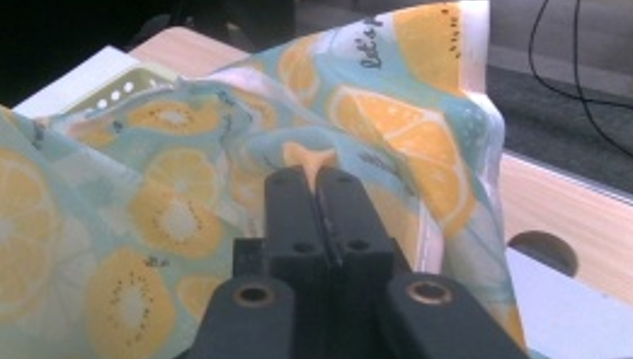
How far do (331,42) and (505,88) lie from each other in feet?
4.923

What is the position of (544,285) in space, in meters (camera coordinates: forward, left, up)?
(0.373, -0.153, -0.071)

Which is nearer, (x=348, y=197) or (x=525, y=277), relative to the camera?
(x=348, y=197)

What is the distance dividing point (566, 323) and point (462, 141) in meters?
0.271

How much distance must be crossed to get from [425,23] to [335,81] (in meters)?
0.026

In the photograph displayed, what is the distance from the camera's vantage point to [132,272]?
0.505 ft

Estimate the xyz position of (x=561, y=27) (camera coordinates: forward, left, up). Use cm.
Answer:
(167.4, -73.4, 46.0)

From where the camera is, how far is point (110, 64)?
1.923 ft

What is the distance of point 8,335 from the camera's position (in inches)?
5.09

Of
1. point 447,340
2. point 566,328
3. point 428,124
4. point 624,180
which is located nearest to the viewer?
point 447,340

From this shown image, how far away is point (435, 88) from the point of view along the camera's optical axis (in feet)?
0.458

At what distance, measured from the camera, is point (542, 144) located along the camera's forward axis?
4.534ft

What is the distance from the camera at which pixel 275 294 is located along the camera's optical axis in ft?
0.225

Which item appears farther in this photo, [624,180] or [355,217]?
[624,180]

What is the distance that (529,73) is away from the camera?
1.569 metres

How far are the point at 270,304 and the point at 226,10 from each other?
1570 mm

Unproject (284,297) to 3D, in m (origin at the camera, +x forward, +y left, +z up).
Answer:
(0.068, 0.004, -0.015)

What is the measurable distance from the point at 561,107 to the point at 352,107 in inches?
58.07

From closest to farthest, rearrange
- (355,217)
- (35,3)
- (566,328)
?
(355,217) < (566,328) < (35,3)

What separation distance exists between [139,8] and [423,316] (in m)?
1.431

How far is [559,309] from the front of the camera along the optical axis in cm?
36.0

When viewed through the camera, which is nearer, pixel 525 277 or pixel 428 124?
pixel 428 124

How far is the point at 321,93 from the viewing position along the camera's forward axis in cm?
14.2
